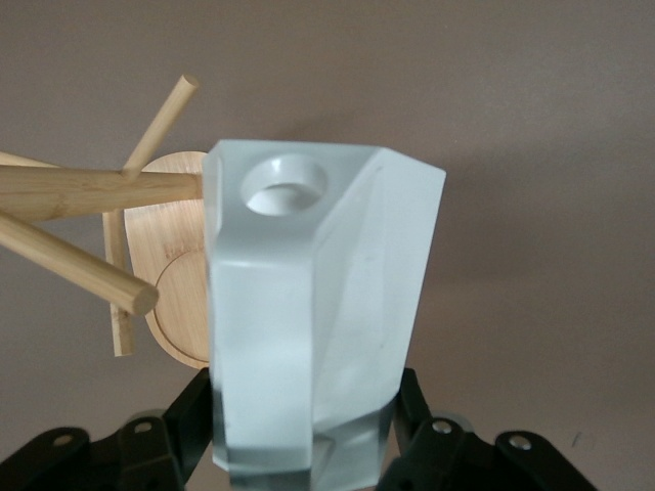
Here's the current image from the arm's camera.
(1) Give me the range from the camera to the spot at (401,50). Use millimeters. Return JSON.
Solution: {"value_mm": 364}
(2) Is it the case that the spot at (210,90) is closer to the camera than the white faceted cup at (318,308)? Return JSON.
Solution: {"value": false}
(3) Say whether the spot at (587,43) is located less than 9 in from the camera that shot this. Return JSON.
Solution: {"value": false}
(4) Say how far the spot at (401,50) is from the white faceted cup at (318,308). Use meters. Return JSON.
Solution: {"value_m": 0.342}
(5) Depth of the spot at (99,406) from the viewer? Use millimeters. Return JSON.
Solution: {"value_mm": 418}
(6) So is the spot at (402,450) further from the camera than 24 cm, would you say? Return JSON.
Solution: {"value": false}
